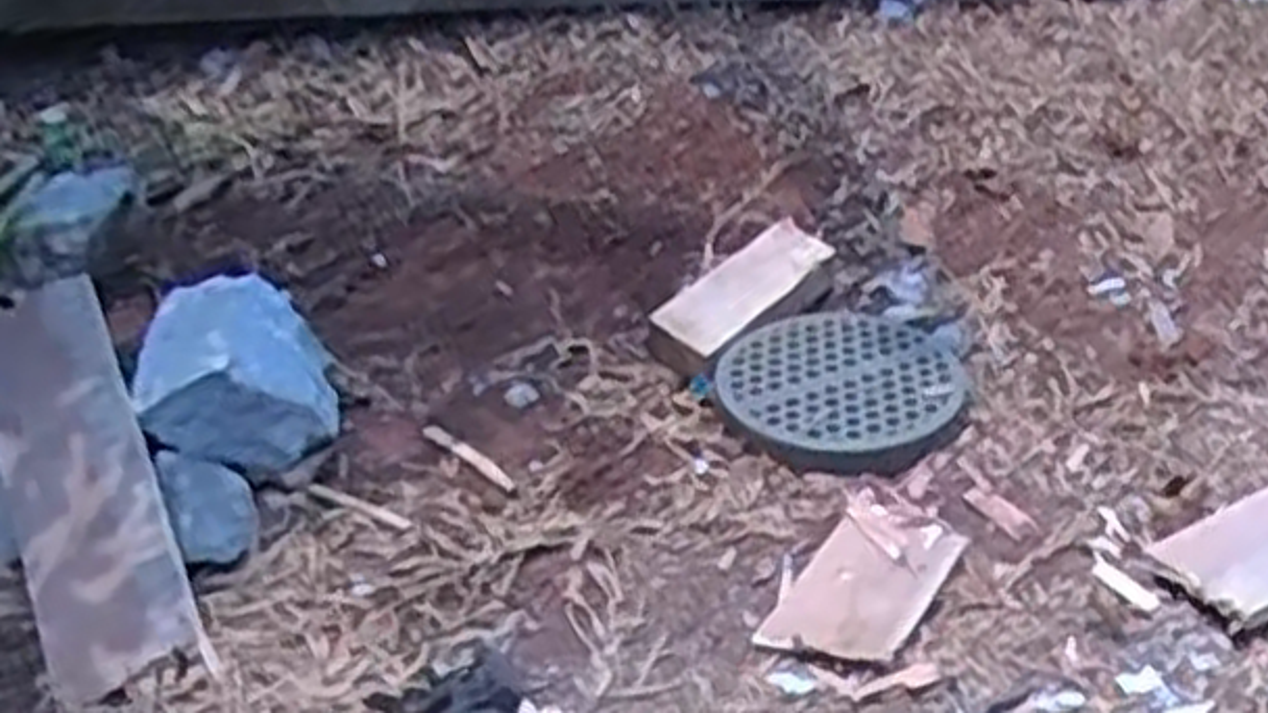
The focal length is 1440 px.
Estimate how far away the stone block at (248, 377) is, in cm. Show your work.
Edges: (130, 394), (338, 395)
True size ≈ 12.8 cm
Size in pixels = √((338 - 130)² + (395 - 394)²) = 208 px
Depth = focal length · true size / size in pixels = 1440 · 12.8 / 208 = 88.6 cm
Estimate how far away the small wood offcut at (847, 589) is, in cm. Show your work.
Edges: (752, 641), (968, 541)
True size ≈ 13.2 cm
Size in pixels = √((968 - 752)² + (641 - 541)²) = 238 px
Depth = focal length · true size / size in pixels = 1440 · 13.2 / 238 = 79.9 cm
